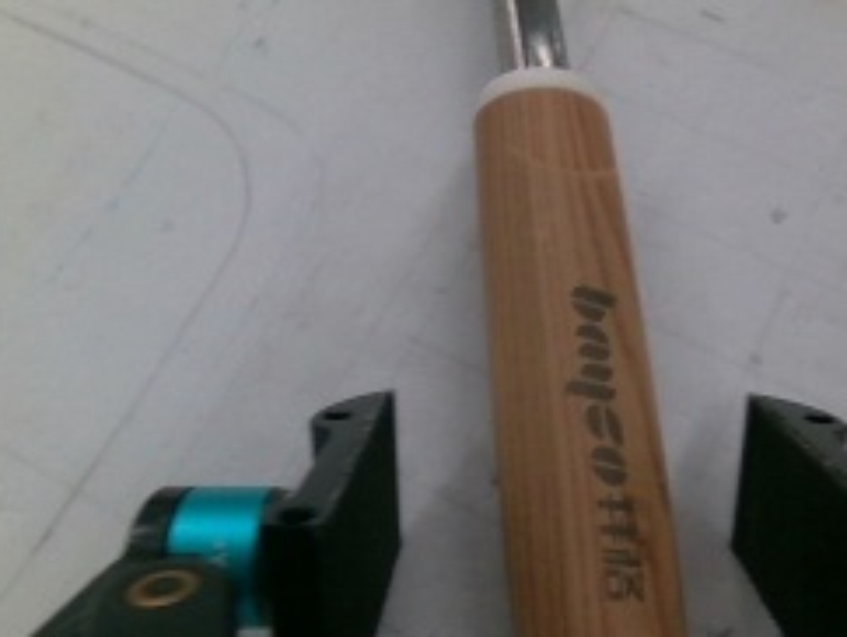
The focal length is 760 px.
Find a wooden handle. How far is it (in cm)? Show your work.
Location: (582, 470)
Edge pixels: (503, 474), (659, 455)
Size in the image = √((659 - 503)² + (474 - 455)²) = 157 px
True size ≈ 1.9 cm
Distance = focal length × true size / size in the image = 760 × 1.9 / 157 = 9.2 cm
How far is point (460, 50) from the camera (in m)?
0.14
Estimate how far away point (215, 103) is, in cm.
13.5
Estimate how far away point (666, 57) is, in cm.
13.8
